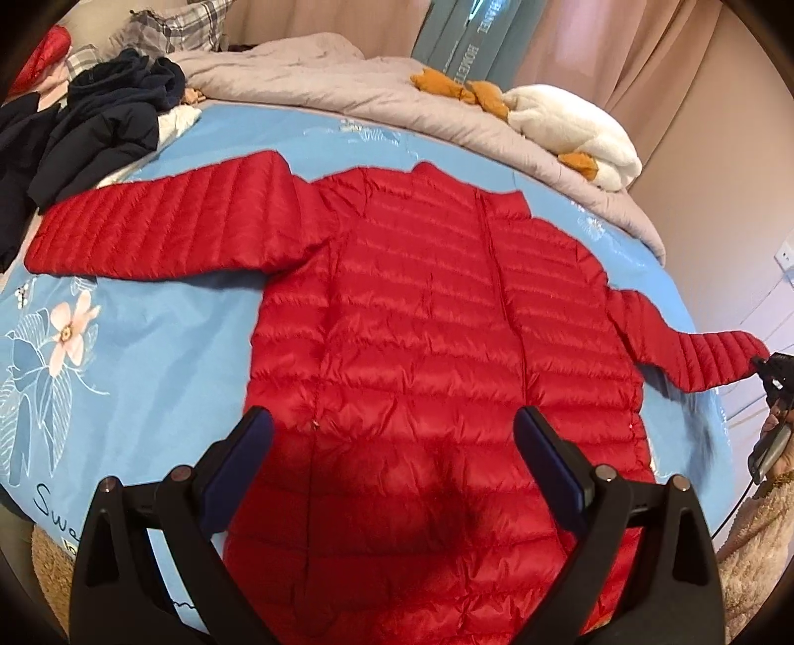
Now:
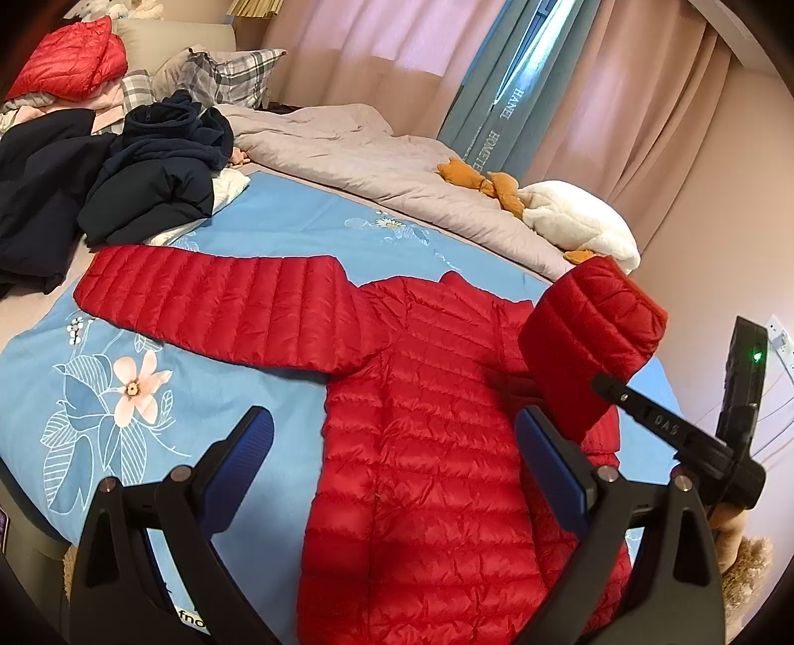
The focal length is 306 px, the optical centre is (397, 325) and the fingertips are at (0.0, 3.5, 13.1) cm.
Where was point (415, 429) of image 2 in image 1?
[369, 330]
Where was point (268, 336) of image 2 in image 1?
[192, 241]
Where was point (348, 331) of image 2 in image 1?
[284, 219]
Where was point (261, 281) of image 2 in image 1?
[192, 189]
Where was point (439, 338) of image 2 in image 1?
[408, 225]
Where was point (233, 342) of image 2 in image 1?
[158, 257]
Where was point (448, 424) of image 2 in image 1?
[417, 323]
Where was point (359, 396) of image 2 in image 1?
[298, 295]
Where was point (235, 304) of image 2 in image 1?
[164, 219]
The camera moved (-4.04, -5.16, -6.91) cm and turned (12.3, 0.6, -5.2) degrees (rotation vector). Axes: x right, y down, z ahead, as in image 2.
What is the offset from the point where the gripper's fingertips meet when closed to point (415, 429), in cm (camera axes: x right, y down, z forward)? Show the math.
Same point in image 1: (369, 330)
Lens distortion: small
With the camera's turn undone = (369, 330) rotated by (-12.3, -0.6, 5.2) degrees = (362, 394)
Shift in x = 362 − 415 = -53 px
Pixels from centre = 362 − 397 = -35 px
Depth = (focal length × move right − pixels from centre × move ahead) ÷ shift = (306 × (-4.04) − (-35) × (-6.91)) ÷ (-53) = (-1236.24 − 241.85) ÷ (-53) = -1478.09 ÷ (-53) = 27.9 cm
Right of the camera ≈ 1.6 cm
Down from the camera ≈ 9.9 cm
Offset = (right, down, depth) − fingertips = (1.6, 9.9, 27.9) − (0.0, 3.5, 13.1) = (1.6, 6.4, 14.8) cm
Between the fingers? no
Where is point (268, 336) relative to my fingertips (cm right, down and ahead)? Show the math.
Same point in image 1: (192, 241)
Lens distortion: too large to triangulate
Estimated depth ≈ 28.8 cm
Right of the camera ≈ -13.1 cm
Down from the camera ≈ 1.1 cm
Offset = (right, down, depth) − fingertips = (-13.1, 1.1, 28.8) − (0.0, 3.5, 13.1) = (-13.1, -2.4, 15.7) cm
Between the fingers? no
